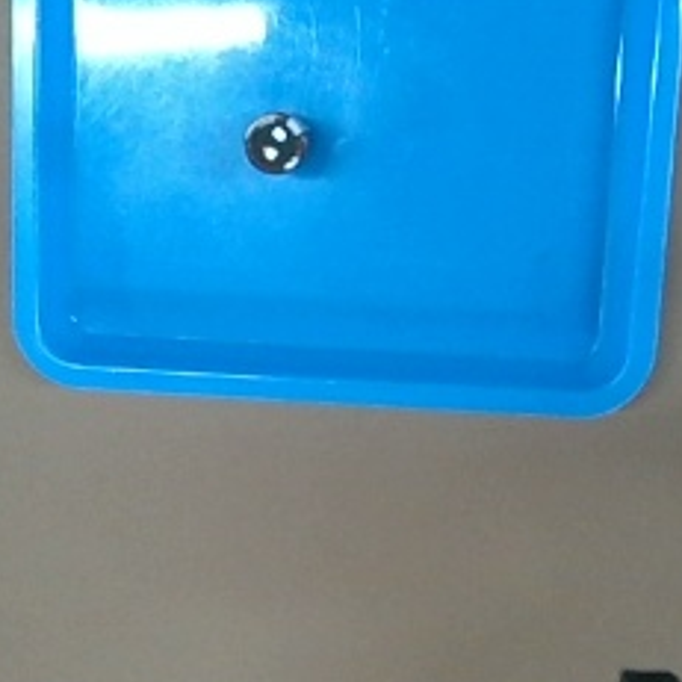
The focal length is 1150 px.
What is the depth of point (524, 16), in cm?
58.5
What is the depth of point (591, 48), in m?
0.587
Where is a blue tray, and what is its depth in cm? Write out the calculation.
Location: (470, 39)
Edge pixels: (17, 121), (671, 154)
Size in the image = √((671 - 17)² + (154 - 121)²) = 655 px
Physical size ≈ 33.0 cm
Distance from the camera = focal length · physical size / size in the image = 1150 · 33.0 / 655 = 57.9 cm
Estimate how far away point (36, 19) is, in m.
0.573
